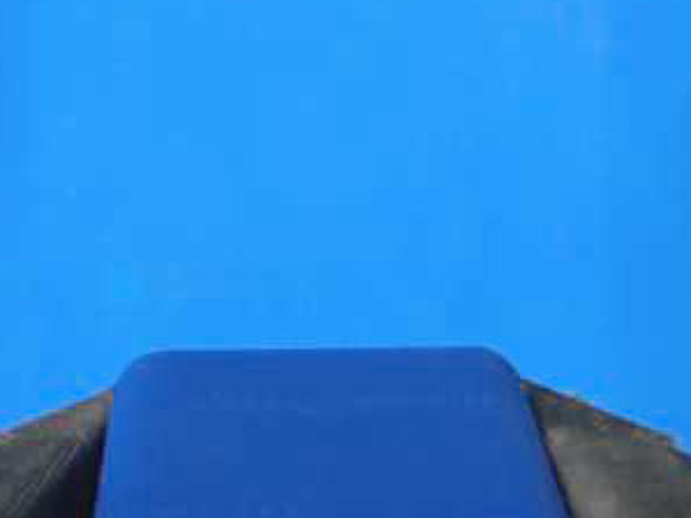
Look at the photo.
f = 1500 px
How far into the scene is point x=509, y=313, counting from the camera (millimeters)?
464

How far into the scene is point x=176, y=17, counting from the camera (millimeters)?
474

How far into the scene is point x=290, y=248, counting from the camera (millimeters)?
455

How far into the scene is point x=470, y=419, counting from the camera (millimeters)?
130

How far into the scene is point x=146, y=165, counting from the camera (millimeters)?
454

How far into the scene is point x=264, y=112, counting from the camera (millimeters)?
469

